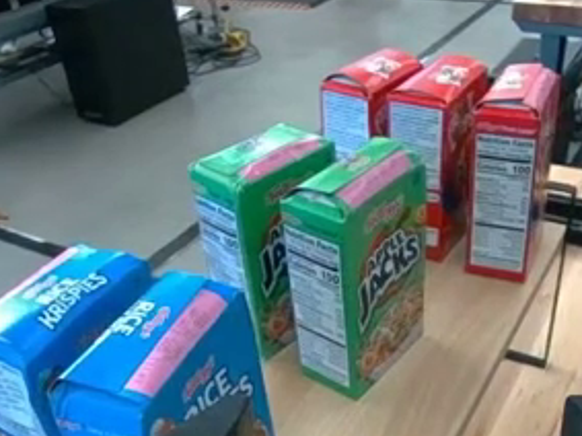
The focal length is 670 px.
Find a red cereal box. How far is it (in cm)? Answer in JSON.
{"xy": [519, 107], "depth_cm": 38.8}
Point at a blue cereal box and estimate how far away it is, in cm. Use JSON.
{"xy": [33, 330], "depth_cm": 24.4}
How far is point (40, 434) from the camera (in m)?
0.25
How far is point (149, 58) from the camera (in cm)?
346.8
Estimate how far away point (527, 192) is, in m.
0.41
